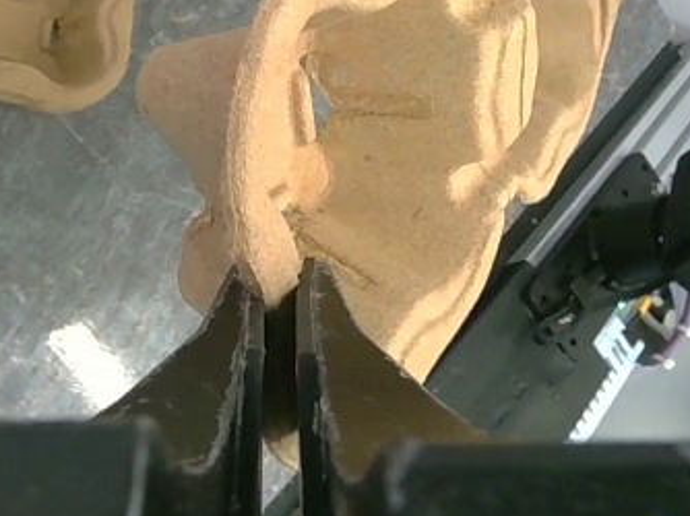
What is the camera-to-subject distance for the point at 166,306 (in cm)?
44.7

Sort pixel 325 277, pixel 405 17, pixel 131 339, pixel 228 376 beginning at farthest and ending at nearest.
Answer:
1. pixel 131 339
2. pixel 405 17
3. pixel 325 277
4. pixel 228 376

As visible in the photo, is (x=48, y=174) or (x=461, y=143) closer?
(x=461, y=143)

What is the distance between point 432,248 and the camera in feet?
0.641

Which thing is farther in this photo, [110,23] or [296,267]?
[110,23]

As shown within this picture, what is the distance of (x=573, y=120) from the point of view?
0.265 m

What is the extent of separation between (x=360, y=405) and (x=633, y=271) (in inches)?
22.38

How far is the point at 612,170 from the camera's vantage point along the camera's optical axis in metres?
0.686

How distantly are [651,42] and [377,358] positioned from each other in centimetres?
75.1

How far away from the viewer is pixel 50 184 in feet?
1.376

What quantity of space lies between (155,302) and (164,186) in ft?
0.217

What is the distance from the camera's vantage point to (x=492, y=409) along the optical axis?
568 millimetres

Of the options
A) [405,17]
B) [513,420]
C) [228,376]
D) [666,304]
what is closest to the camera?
[228,376]

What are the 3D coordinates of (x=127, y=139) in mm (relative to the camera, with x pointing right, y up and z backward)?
(-123, 67, -448)

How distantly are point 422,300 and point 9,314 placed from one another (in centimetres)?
28.4

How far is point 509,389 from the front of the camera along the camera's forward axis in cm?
58.0

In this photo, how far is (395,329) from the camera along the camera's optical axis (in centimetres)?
17.7

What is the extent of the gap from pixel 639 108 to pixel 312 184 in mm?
610

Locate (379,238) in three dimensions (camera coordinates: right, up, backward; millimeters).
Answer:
(8, 5, -196)

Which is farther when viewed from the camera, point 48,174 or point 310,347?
point 48,174

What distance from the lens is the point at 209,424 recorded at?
0.079 m

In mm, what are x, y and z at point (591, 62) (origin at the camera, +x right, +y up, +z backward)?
(85, 67, -278)
